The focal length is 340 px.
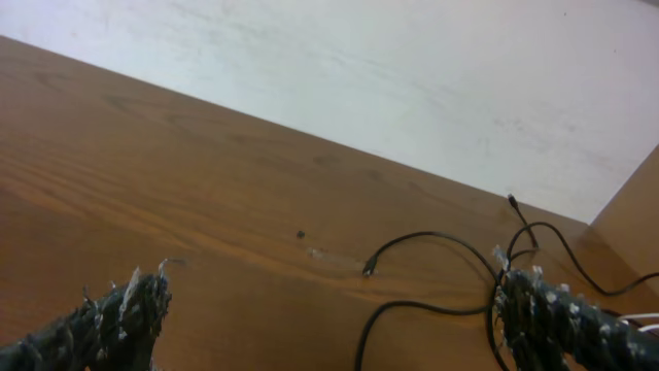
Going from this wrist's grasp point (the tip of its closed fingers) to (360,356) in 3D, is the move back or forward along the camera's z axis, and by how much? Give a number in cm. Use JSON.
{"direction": "forward", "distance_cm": 17.7}

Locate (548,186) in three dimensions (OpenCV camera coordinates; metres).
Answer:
(0.424, 0.004, 0.633)

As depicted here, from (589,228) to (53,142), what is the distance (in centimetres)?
88.2

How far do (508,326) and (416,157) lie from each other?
0.562 m

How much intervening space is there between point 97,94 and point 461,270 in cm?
58.3

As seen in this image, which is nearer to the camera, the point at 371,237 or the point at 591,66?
the point at 371,237

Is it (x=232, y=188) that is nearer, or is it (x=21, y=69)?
(x=232, y=188)

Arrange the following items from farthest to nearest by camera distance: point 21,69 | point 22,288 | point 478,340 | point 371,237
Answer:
1. point 21,69
2. point 371,237
3. point 478,340
4. point 22,288

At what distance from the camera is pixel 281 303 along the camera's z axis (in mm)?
294

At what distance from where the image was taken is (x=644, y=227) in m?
0.562

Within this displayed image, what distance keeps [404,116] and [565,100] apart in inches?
10.53

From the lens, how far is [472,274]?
0.409m

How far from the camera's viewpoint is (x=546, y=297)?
7.6 centimetres

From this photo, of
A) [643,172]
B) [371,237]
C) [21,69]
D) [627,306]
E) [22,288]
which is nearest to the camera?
[22,288]

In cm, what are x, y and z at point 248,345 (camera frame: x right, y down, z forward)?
(-5.9, 12.3, 25.4)

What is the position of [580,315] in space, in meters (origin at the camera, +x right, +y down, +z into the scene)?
(0.051, 0.027, 0.067)

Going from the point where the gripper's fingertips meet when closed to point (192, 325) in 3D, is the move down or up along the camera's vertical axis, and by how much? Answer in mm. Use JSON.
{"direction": "down", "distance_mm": 73}

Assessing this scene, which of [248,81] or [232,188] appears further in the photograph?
[248,81]

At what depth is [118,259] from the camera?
0.927 ft

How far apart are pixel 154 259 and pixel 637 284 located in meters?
0.675

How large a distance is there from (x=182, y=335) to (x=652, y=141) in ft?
2.530

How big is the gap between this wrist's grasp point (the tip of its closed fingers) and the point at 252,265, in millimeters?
240

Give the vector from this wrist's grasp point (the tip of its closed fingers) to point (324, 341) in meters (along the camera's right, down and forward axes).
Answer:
(-0.001, 0.095, 0.180)

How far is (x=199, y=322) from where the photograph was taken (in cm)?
25.7

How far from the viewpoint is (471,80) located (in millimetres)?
555

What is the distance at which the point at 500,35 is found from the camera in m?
0.518

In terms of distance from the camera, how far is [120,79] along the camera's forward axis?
0.577 m
